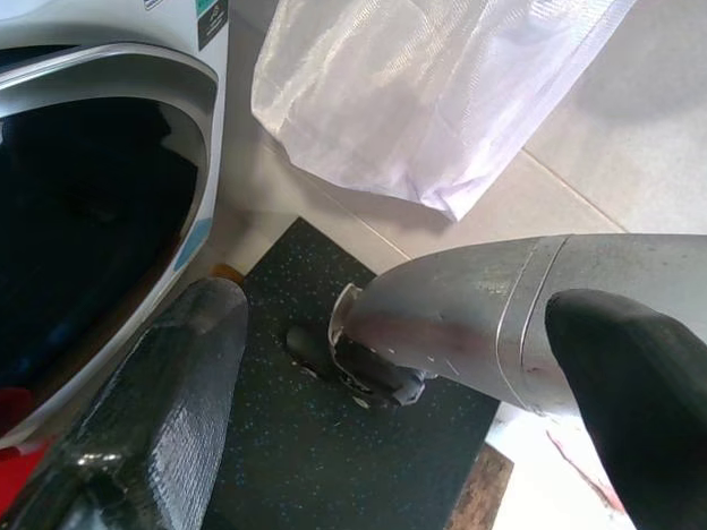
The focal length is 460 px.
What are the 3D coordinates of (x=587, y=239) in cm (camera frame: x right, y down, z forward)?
(9.8, -1.1, 19.3)

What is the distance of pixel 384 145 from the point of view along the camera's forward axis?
405 millimetres

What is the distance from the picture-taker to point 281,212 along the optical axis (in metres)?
0.85

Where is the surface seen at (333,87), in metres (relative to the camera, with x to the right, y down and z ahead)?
(-0.017, -0.155, 0.400)

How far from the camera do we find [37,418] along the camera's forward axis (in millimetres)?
525

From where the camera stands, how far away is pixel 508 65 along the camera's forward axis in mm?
307

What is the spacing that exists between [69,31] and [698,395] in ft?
0.90

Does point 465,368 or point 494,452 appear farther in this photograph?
point 494,452

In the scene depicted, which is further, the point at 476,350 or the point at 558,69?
the point at 558,69

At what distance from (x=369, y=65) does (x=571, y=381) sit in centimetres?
33.3

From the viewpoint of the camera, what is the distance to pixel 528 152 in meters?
0.46

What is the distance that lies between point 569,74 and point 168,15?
0.26 m

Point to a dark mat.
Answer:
(331, 444)

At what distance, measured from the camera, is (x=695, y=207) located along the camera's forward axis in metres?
0.41

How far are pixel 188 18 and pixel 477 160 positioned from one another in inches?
9.14

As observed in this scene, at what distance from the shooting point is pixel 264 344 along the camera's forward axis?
763mm

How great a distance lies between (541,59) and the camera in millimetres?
294

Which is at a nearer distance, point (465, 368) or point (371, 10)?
point (465, 368)

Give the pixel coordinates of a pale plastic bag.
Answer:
(432, 80)
